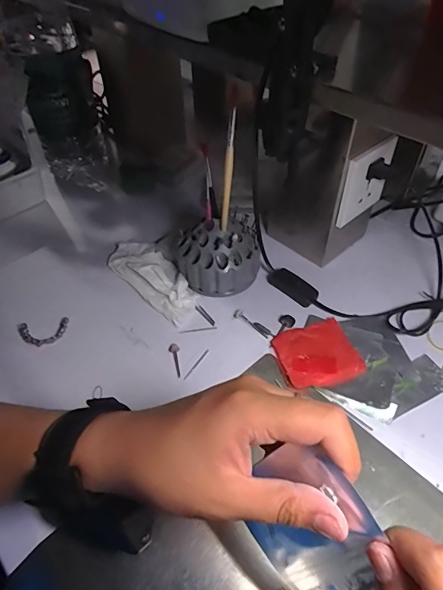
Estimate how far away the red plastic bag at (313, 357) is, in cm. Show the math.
Edge pixels: (282, 372), (351, 343)
Physical span ~ 8.0 cm
Span in the image = sqrt((351 - 282)**2 + (372 - 343)**2) = 75 px
Focal length ~ 400 px
Distance = focal length * physical span / span in the image = 400 * 8.0 / 75 = 42.7 cm
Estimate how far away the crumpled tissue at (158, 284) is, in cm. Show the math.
Edge pixels: (118, 244), (192, 312)
Physical span ~ 13.0 cm
Span in the image = sqrt((192 - 118)**2 + (312 - 244)**2) = 100 px
Distance = focal length * physical span / span in the image = 400 * 13.0 / 100 = 52.0 cm
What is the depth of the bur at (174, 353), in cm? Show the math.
Edge pixels: (170, 345), (181, 377)
Physical span ~ 3.7 cm
Span in the image = sqrt((181 - 170)**2 + (377 - 345)**2) = 34 px
Distance = focal length * physical span / span in the image = 400 * 3.7 / 34 = 43.5 cm
